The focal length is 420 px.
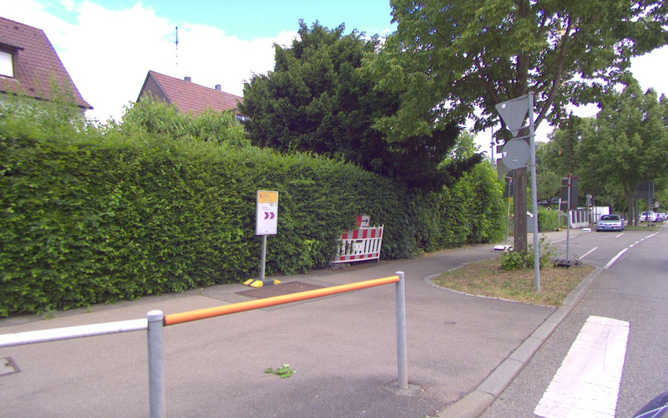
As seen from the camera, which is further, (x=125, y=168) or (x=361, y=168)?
(x=361, y=168)

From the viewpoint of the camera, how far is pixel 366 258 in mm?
12244

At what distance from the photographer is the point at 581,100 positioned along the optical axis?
12.8 meters

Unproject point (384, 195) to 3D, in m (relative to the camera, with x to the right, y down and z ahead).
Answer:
(1.46, -0.38, 12.41)

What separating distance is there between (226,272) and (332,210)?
3.16 metres

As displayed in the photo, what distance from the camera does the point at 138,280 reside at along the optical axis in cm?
667

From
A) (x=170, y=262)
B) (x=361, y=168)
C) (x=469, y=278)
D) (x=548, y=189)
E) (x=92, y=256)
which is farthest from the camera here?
(x=548, y=189)

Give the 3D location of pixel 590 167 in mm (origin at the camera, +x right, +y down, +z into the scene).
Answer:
(24739, -3824, 43014)

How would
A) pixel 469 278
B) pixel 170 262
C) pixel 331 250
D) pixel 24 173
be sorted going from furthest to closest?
pixel 331 250, pixel 469 278, pixel 170 262, pixel 24 173

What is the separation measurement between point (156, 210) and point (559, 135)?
263ft

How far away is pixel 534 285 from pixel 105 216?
7737 mm

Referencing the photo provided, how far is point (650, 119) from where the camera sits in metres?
39.2

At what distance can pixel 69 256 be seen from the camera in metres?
5.81

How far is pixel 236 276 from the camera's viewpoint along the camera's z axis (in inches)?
331

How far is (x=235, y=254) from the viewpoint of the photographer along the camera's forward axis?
8.11m

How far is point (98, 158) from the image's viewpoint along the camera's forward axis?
20.2 feet

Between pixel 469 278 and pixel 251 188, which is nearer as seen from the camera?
pixel 251 188

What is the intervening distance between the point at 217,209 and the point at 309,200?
8.70ft

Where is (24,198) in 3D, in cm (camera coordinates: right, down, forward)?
(-421, -14, 544)

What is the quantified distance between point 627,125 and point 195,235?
4309 centimetres

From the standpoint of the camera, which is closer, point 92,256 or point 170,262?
point 92,256

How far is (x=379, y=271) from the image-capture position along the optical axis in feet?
33.6

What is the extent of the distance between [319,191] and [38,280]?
233 inches
